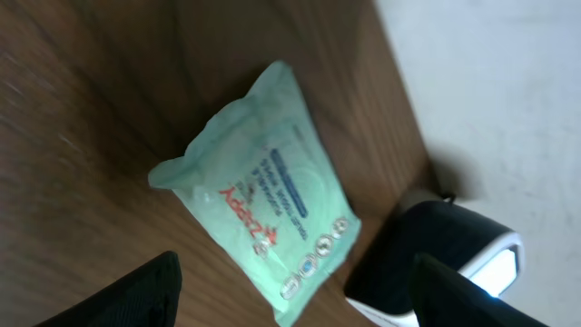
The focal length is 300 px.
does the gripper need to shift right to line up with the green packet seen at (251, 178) no
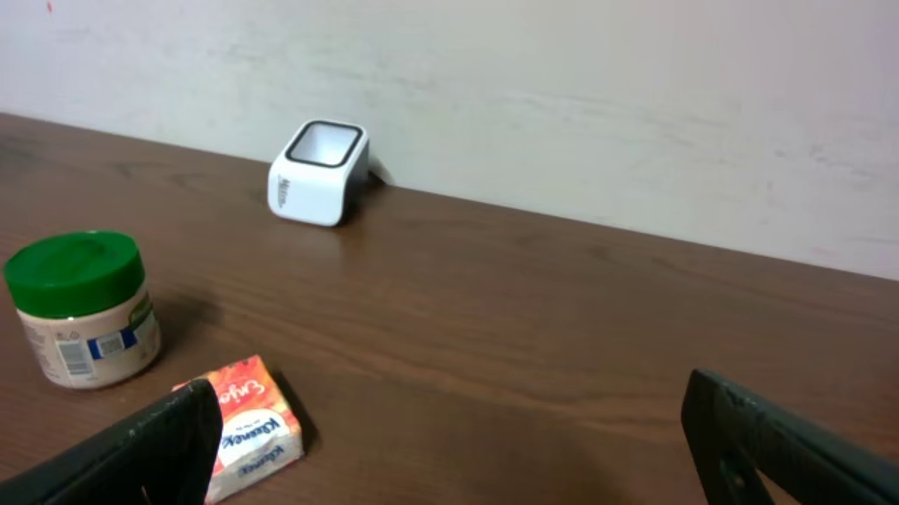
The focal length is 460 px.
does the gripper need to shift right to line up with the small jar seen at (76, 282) no
